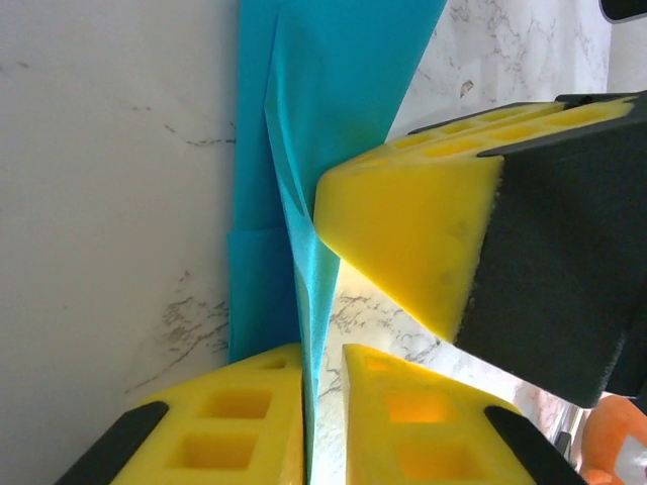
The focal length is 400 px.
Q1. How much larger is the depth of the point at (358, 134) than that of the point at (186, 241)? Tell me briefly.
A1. Around 2.6 centimetres, I think.

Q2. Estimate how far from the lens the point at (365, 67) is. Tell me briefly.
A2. I'd estimate 10.0 centimetres.

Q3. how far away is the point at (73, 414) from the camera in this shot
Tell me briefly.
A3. It's roughly 6.3 centimetres from the lens.

